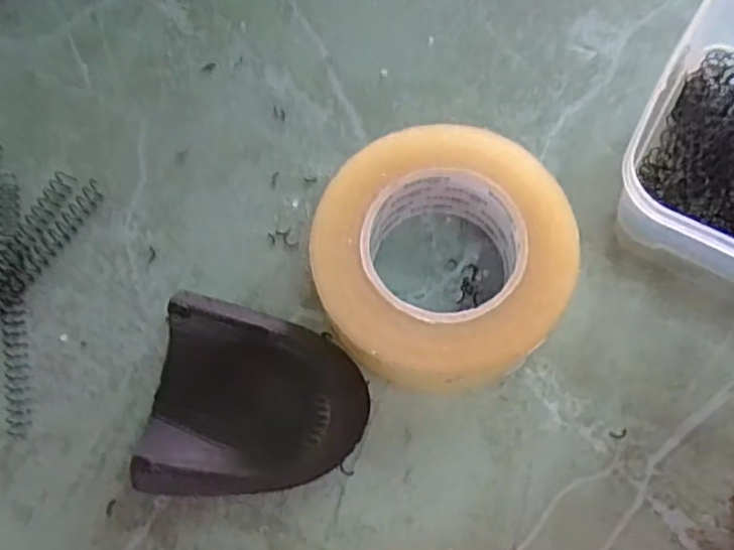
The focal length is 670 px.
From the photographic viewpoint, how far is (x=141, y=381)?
0.37 meters

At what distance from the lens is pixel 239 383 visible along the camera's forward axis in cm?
33.1

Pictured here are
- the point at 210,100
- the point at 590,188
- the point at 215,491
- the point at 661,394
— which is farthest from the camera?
the point at 210,100

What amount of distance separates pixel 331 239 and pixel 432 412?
0.11m

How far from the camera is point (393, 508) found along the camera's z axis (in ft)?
1.11

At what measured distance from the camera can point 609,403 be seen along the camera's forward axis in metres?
0.35

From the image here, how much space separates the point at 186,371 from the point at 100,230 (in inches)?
4.67

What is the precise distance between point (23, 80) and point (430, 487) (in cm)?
37.1

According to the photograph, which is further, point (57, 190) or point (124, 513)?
point (57, 190)

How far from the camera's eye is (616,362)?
1.169 feet

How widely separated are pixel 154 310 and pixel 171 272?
0.03 meters

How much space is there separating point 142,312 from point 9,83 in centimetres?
20.2

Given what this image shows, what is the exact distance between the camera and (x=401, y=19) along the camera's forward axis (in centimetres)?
44.1

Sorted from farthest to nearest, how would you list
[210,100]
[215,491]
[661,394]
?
1. [210,100]
2. [661,394]
3. [215,491]

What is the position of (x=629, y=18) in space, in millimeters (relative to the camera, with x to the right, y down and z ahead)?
(169, -165, 430)

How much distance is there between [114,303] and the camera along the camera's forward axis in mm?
380

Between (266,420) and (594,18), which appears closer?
(266,420)

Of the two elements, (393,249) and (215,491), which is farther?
(393,249)

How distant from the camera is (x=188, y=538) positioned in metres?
0.34

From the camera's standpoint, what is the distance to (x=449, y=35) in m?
0.43

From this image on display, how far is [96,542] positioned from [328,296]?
0.566ft

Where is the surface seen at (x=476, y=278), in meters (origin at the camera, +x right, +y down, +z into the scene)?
(0.061, 0.002, 0.375)

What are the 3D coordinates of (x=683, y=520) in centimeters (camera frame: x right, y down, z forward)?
(15.6, 12.1, 32.9)
